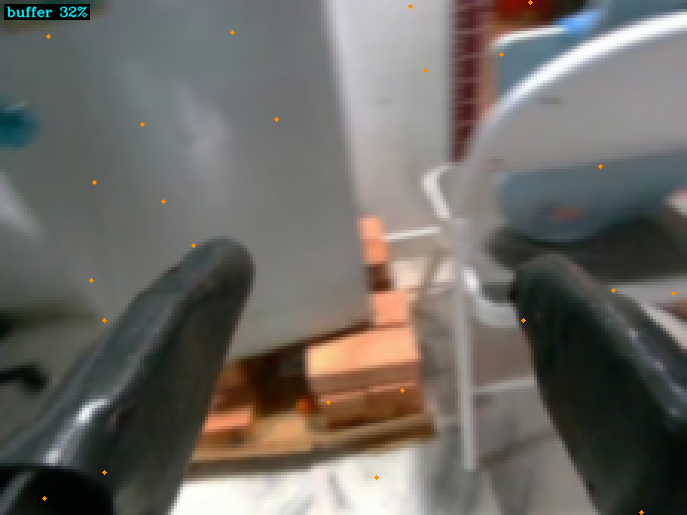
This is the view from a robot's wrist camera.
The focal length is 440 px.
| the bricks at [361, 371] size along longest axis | 8.3 inches. |
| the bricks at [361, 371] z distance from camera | 31.8 inches. |
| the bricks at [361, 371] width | 4.0 inches. |
